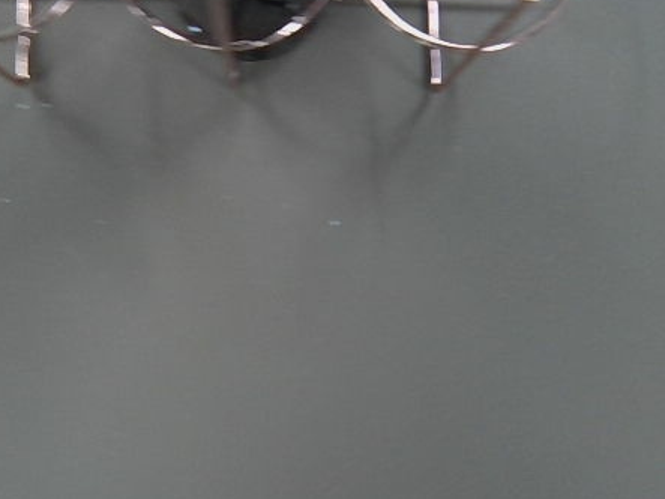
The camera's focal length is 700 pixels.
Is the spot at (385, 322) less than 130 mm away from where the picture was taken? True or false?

false

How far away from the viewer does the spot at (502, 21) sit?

31.8 cm

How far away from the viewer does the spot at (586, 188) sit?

32.1 cm

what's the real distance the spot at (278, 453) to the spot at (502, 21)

21.7 cm

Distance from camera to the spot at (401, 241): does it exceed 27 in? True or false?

false

